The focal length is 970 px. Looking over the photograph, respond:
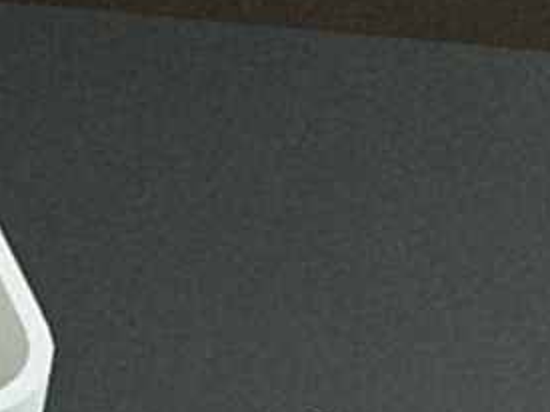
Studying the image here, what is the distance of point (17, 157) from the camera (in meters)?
0.301

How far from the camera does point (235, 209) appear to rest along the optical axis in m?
0.311

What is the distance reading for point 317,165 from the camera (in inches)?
13.44

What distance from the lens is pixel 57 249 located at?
0.906ft

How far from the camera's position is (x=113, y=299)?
0.878 ft

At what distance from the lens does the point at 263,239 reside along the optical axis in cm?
30.4

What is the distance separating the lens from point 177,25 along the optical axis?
38.5cm

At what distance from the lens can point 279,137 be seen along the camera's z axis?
0.348 metres
